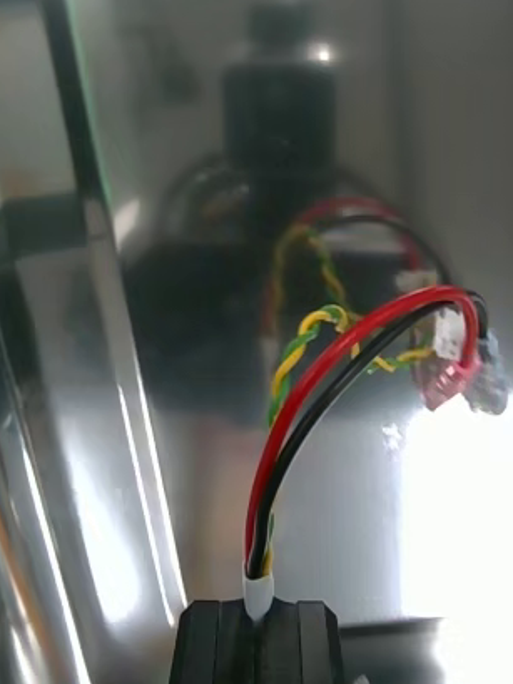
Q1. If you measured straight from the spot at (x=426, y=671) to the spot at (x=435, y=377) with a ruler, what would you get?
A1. 7.7 centimeters.

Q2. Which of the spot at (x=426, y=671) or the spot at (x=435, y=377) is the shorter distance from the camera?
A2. The spot at (x=435, y=377).

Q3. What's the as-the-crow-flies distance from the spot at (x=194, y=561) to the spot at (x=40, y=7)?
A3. 11.8 centimeters.

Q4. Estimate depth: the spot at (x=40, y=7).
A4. 11.3 centimeters.

